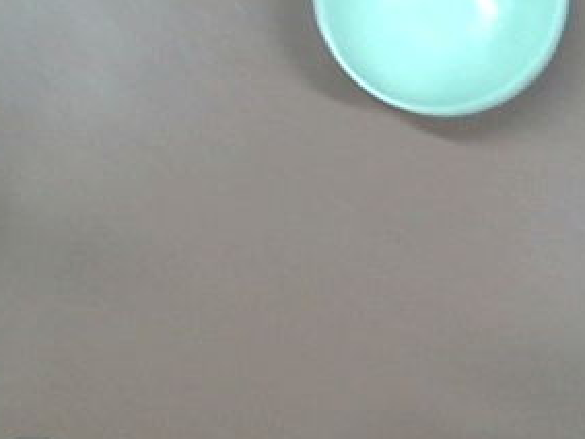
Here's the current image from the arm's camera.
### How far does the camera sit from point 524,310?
Approx. 0.478 m

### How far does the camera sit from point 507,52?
Approx. 0.441 m

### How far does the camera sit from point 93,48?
Approx. 0.492 m

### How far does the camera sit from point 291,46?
Approx. 0.482 m

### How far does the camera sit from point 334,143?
Approx. 0.483 m

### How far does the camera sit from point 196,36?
Approx. 0.486 m

